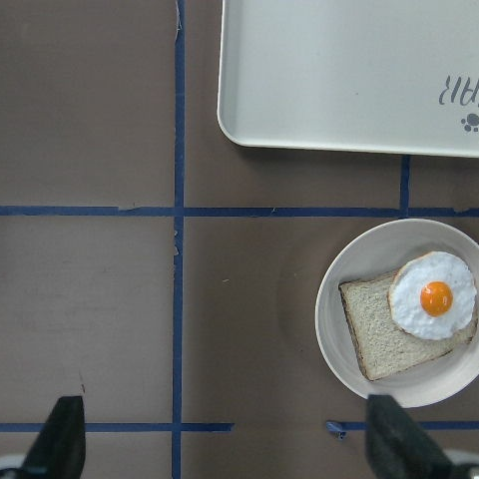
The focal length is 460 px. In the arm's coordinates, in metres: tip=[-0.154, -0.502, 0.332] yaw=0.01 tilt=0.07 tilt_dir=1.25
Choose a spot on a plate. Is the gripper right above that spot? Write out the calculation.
Plate: at (380, 249)
Spot straight below the gripper: (192, 281)
Error right in the image ≈ 0.198 m
Error up in the image ≈ 0.031 m
Image right, in the arm's axes = (cos(yaw), sin(yaw)) = (cos(0.01), sin(0.01)) = (1.000, 0.010)
Image up, in the arm's axes = (-sin(yaw), cos(yaw)) = (-0.010, 1.000)
Move = error right × image right + error up × image up = 0.198 × (1.000, 0.010) + 0.031 × (-0.010, 1.000) = (0.198, 0.033) m
New position = tip + move = (-0.154, -0.502) + (0.198, 0.033) = (0.044, -0.469) m
Length of the move = √(0.198² + 0.033²) = 0.201 m
Lined up (within 0.02 m)? 0.201 ≥ 0.02, so no
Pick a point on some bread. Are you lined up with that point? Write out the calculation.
Bread: at (387, 349)
Spot straight below the gripper: (192, 281)
Error right in the image ≈ 0.204 m
Error up in the image ≈ -0.074 m
Image right, in the arm's axes = (cos(yaw), sin(yaw)) = (cos(0.01), sin(0.01)) = (1.000, 0.010)
Image up, in the arm's axes = (-sin(yaw), cos(yaw)) = (-0.010, 1.000)
Move = error right × image right + error up × image up = 0.204 × (1.000, 0.010) + (-0.074) × (-0.010, 1.000) = (0.205, -0.072) m
New position = tip + move = (-0.154, -0.502) + (0.205, -0.072) = (0.051, -0.574) m
Length of the move = √(0.205² + (-0.072)²) = 0.217 m
Lined up (within 0.02 m)? 0.217 ≥ 0.02, so no
